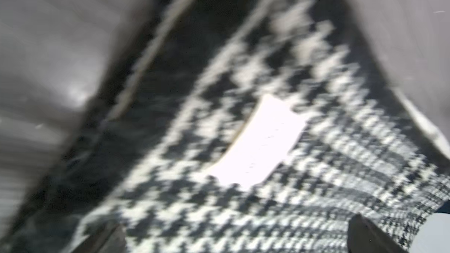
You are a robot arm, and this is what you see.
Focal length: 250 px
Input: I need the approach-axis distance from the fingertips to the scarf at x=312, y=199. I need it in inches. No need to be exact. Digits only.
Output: 4
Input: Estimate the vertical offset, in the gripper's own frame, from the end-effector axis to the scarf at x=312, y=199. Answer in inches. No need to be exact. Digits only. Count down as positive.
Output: 4
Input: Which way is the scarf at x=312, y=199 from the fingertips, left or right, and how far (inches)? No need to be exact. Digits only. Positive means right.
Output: 3
